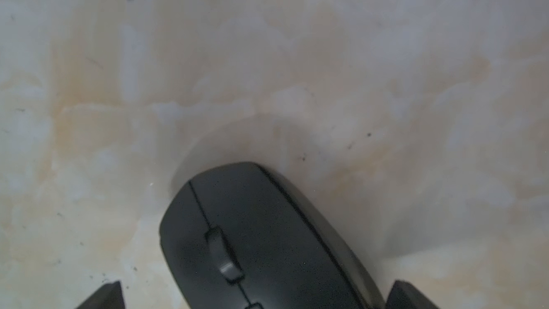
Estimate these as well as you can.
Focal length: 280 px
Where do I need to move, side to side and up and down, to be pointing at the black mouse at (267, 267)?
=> Right: 0.2 centimeters / up: 1.4 centimeters.
